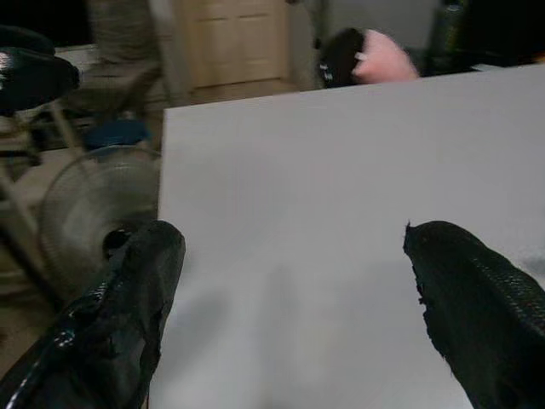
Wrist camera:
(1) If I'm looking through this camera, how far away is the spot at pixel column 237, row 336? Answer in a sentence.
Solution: The depth is 20.5 centimeters.
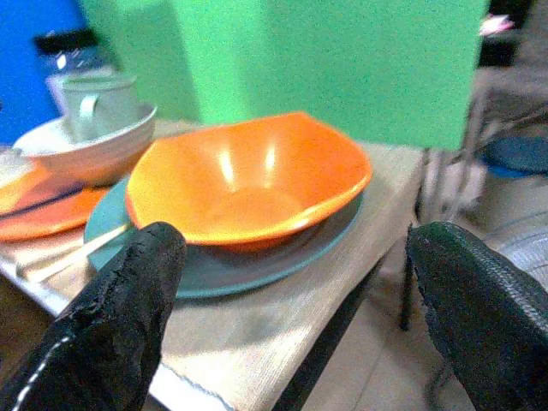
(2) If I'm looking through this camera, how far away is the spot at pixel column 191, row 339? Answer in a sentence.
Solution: The depth is 21.0 centimeters.
